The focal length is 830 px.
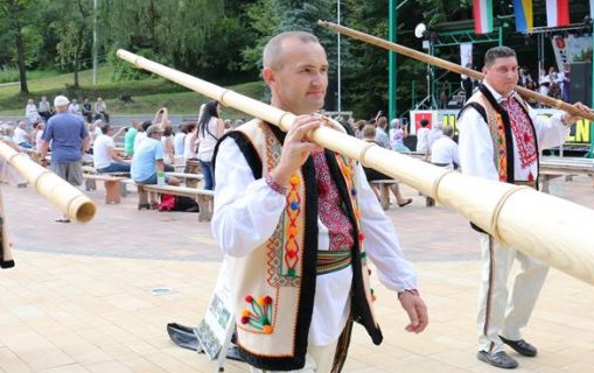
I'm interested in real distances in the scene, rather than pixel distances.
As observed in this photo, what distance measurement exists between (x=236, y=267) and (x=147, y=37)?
134 feet

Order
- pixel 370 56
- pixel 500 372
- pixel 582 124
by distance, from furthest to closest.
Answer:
pixel 370 56 → pixel 582 124 → pixel 500 372

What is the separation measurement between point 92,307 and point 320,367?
15.1 ft

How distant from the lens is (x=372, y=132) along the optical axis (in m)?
13.3

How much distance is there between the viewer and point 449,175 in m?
2.09

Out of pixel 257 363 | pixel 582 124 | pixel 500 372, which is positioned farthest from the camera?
pixel 582 124

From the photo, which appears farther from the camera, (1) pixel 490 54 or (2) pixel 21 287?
(2) pixel 21 287

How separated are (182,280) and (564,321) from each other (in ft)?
12.0

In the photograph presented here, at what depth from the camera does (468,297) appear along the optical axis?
7.13 metres

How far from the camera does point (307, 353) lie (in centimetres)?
281

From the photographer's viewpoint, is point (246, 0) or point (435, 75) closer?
point (435, 75)

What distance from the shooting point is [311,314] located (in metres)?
2.78

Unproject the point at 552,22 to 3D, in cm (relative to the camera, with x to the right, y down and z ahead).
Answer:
(770, -495, 2488)

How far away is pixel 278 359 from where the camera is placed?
108 inches

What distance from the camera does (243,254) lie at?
103 inches

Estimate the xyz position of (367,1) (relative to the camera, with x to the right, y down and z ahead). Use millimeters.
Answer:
(3186, -8362, 37962)

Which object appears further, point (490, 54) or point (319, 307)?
point (490, 54)

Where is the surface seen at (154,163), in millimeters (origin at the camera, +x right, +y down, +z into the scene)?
(-2263, -357, 13516)

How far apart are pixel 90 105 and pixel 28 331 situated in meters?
34.5

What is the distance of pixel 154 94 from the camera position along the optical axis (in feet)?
145

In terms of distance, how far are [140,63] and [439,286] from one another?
4.26 meters

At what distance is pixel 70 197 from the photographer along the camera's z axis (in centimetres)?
257

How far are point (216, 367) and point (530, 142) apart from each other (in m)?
2.43
